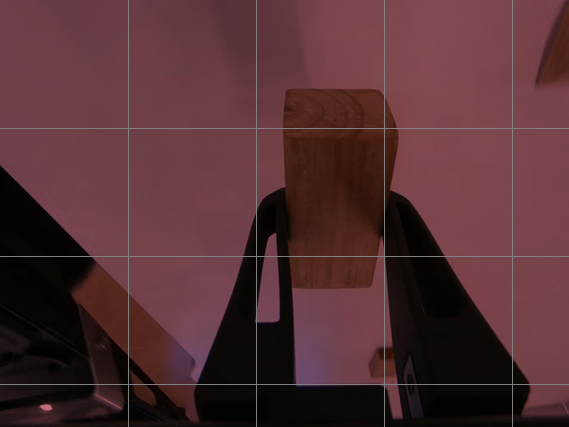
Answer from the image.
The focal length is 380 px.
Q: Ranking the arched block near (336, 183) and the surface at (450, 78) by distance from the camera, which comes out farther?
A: the surface at (450, 78)
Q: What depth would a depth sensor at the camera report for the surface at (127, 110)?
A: Around 19.0 centimeters.
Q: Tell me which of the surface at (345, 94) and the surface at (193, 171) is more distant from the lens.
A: The surface at (193, 171) is farther.
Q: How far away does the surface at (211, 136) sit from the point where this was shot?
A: About 20.3 centimeters from the camera.
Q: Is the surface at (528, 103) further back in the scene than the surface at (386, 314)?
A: no
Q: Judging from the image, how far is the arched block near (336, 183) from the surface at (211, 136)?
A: Roughly 12.0 centimeters in a straight line.
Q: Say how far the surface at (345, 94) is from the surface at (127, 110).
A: Roughly 12.7 centimeters.
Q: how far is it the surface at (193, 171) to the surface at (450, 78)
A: 14.5 centimeters
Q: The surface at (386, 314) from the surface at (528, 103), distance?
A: Roughly 23.3 centimeters in a straight line.
